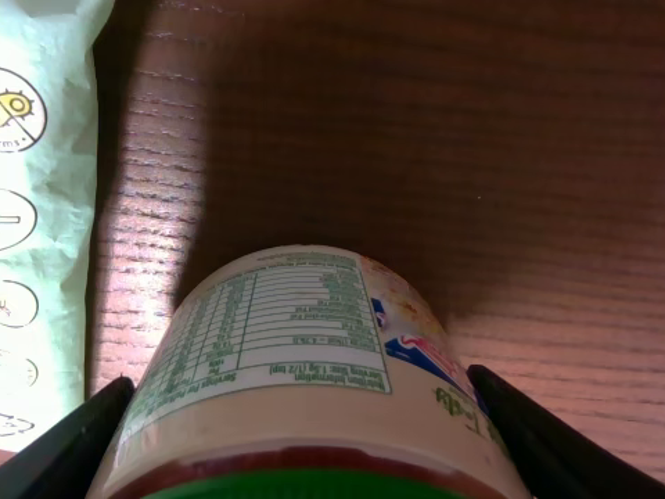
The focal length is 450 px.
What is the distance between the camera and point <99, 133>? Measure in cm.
roughly 9.0 centimeters

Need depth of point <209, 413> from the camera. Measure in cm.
roughly 5.7 centimeters

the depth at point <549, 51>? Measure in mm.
roughly 90 millimeters

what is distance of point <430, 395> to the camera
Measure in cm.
roughly 6.4 centimeters

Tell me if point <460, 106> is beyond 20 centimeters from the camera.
no

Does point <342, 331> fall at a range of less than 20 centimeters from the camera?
yes

